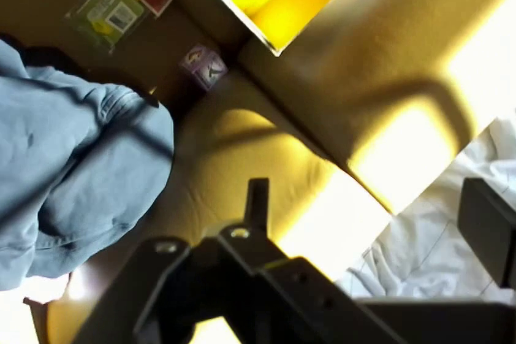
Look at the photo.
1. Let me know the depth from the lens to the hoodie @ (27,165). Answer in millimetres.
685
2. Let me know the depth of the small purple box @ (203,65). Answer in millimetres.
899
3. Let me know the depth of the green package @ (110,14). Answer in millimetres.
815
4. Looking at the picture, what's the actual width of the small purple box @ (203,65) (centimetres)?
8.2
